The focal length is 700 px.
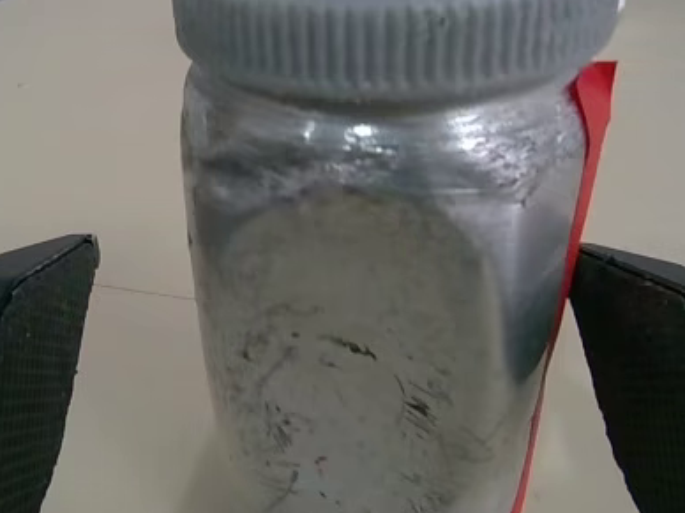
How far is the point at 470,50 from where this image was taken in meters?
0.060

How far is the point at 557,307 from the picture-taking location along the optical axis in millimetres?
90

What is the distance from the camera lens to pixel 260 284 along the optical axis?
8.2cm

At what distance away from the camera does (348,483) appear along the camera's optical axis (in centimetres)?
9.6

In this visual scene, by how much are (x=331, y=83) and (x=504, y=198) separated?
0.021m

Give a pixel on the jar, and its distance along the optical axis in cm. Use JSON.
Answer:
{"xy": [383, 374], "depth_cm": 8.5}

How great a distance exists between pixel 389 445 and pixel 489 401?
0.55 inches

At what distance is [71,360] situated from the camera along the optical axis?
90 mm

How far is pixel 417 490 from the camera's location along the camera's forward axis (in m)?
0.098

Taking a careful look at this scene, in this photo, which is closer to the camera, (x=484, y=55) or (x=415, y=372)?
(x=484, y=55)

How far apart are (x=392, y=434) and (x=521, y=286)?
26 millimetres

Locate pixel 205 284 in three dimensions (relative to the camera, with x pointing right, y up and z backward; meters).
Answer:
(-0.018, -0.004, -0.090)

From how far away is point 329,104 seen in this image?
0.065 meters

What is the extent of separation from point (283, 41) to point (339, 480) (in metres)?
0.060

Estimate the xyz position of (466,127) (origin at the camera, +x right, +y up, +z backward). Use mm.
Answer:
(12, 12, -66)

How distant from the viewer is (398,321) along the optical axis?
3.12 inches

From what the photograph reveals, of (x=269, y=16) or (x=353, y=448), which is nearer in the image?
(x=269, y=16)
